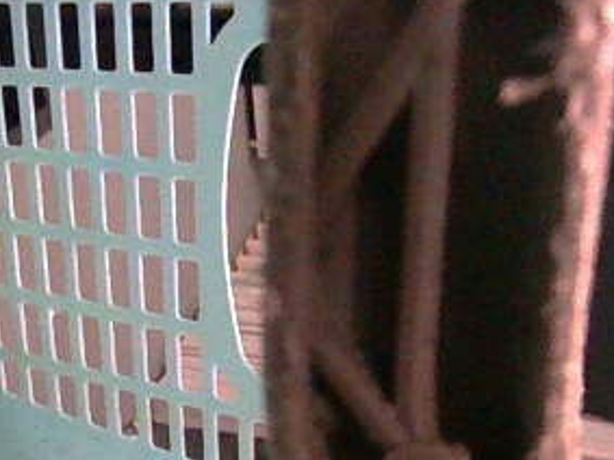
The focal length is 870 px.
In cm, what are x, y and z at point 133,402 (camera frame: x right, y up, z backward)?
(-6.6, -6.6, -32.3)

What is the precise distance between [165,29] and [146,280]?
87 mm

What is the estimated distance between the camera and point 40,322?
334 mm

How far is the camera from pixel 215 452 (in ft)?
0.983

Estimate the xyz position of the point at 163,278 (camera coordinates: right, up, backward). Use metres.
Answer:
(-0.050, -0.017, -0.300)

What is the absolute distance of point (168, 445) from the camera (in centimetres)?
32.0

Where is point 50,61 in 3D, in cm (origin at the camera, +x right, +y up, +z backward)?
(-8.5, 5.5, -29.6)

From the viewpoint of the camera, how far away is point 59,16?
0.294 meters

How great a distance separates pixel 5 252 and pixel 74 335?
0.151 ft

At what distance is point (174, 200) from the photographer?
0.289 m

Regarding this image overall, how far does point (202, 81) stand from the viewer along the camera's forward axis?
0.269 meters

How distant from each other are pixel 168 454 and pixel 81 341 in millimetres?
53

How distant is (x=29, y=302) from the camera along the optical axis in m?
0.330

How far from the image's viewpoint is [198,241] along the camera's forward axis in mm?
284

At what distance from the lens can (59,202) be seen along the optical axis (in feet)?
1.025
